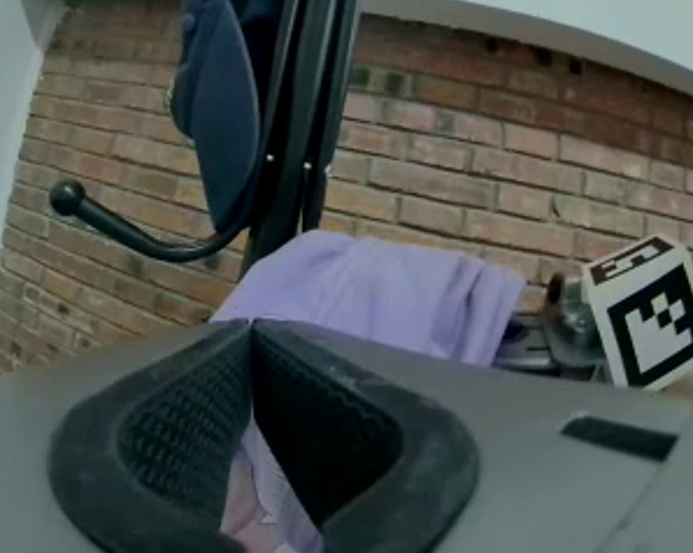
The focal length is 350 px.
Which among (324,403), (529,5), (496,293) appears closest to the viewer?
(324,403)

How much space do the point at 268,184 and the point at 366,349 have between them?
0.461ft

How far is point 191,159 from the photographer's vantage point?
601mm

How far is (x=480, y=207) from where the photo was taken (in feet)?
2.115

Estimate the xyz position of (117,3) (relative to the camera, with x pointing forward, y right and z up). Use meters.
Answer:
(0.509, -0.499, 0.600)

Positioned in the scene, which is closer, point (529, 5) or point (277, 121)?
point (277, 121)

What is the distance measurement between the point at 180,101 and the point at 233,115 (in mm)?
62

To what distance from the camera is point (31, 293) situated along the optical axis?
645mm

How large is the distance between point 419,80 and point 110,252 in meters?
0.712

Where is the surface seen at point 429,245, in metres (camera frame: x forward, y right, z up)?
(0.654, 0.147, 0.052)

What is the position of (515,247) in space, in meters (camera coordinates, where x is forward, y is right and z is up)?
(0.661, 0.309, 0.040)

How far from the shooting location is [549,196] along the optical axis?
2.120ft

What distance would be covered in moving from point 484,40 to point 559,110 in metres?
0.196

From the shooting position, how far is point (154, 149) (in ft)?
1.945

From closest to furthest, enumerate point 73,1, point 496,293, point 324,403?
point 324,403, point 496,293, point 73,1

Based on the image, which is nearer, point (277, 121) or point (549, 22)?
point (277, 121)

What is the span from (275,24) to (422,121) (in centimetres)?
46.7

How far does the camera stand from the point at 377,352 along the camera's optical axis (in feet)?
0.340

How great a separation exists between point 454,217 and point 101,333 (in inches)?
29.56

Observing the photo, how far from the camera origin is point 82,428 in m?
0.053

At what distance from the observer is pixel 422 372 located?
0.091m

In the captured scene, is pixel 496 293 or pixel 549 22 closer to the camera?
pixel 496 293

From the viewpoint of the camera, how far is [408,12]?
49.9 cm
